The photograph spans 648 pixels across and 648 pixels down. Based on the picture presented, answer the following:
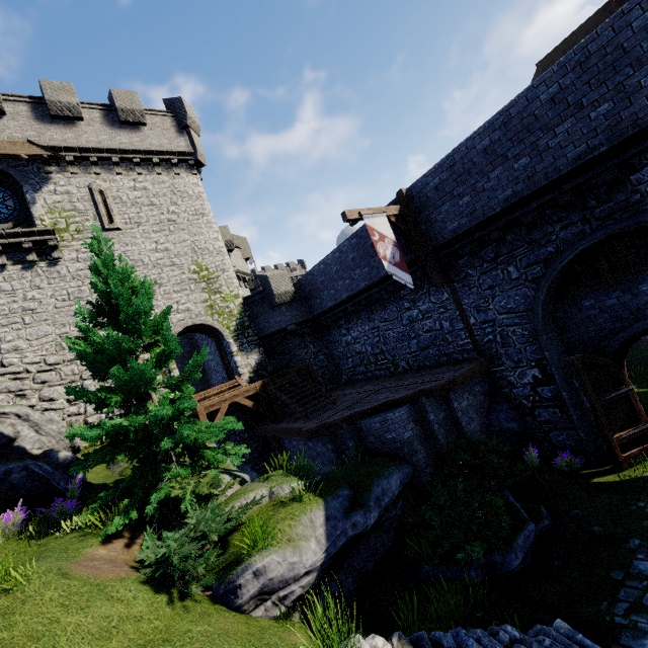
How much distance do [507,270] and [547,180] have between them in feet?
9.45

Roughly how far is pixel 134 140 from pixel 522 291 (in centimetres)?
2066

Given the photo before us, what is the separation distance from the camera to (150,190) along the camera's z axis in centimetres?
1809

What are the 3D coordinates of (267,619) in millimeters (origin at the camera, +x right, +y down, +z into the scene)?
(-1006, 5284, 5801)

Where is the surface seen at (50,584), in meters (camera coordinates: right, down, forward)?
(-4.08, 3.89, 4.83)

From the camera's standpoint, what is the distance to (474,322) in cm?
1219

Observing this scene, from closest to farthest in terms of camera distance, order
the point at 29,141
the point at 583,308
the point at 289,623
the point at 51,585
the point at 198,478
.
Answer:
1. the point at 51,585
2. the point at 289,623
3. the point at 198,478
4. the point at 583,308
5. the point at 29,141

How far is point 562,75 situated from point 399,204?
576 centimetres

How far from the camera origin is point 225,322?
60.1 feet

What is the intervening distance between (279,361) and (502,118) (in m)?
15.0

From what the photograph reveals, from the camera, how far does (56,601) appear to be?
465 cm

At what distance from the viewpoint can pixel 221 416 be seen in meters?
14.3

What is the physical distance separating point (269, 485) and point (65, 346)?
1216cm

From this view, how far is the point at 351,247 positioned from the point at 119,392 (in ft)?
37.0

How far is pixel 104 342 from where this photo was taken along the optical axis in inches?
305

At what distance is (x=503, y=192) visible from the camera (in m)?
9.82

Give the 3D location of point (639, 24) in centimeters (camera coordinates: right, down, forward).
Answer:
(675, -640, 693)

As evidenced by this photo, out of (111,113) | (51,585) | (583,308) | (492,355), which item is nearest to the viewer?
(51,585)

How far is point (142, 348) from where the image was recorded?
914 centimetres

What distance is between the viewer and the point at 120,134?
17.7 metres

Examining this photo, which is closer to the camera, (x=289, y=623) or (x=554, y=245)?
(x=289, y=623)

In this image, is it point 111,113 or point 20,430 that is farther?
point 111,113
